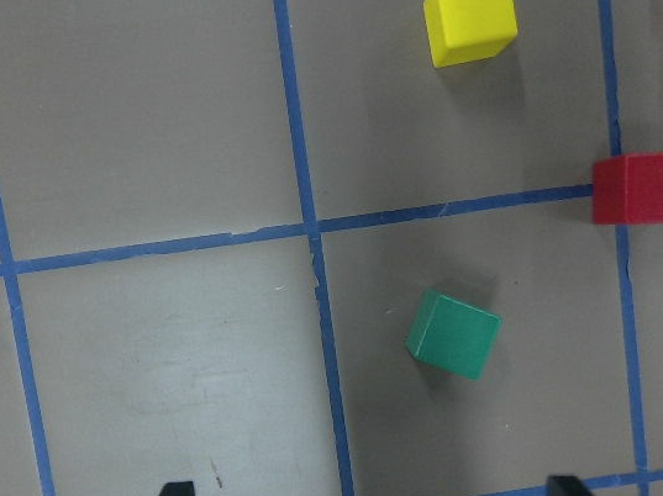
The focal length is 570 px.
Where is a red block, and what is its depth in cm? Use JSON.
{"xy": [637, 188], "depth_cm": 39.6}
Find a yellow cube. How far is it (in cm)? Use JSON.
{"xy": [471, 21], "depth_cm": 38.6}
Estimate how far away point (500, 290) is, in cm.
45.2
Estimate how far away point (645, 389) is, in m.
0.46
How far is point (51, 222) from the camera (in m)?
0.44
